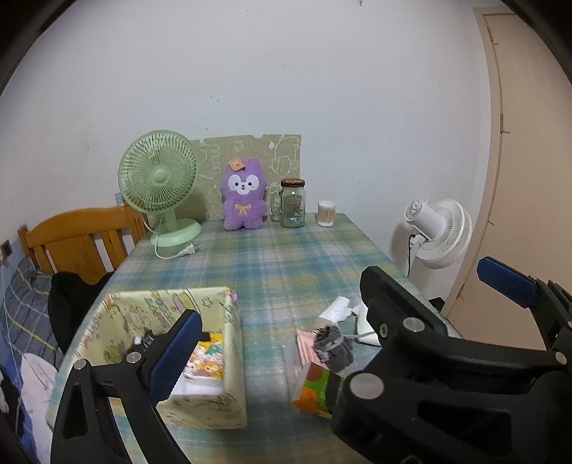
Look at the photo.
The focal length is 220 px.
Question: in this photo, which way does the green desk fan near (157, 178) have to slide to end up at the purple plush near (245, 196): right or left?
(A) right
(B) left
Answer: A

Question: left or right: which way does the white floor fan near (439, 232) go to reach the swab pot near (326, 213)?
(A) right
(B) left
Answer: B

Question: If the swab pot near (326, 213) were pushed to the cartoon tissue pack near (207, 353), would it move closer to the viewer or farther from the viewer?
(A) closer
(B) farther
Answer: A

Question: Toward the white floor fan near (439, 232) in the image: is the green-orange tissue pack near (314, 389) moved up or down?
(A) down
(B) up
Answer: B

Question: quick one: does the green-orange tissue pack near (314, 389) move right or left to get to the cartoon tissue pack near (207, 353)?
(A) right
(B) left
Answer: B

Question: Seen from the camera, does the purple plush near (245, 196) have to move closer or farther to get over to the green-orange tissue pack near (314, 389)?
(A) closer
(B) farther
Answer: A

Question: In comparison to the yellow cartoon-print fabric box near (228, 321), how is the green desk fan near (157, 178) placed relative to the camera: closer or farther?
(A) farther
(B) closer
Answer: A

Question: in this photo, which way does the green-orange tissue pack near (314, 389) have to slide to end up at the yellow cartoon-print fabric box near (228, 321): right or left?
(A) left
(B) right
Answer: A

